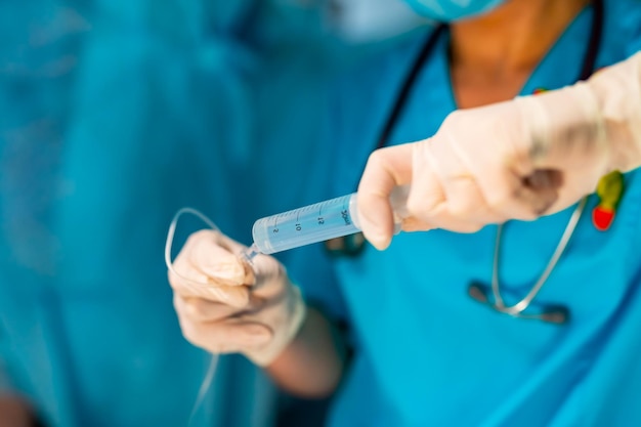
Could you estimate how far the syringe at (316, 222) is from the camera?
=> 61.1 cm
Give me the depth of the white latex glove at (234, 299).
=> 63.6 cm
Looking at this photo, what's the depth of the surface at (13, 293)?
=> 77.3 cm
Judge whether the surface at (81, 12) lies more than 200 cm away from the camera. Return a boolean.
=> False
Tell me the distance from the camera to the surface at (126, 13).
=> 84.7 cm
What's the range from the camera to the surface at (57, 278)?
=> 79.0 cm
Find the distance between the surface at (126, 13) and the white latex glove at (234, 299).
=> 33.3 cm
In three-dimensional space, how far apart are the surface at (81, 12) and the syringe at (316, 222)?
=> 35.5 cm
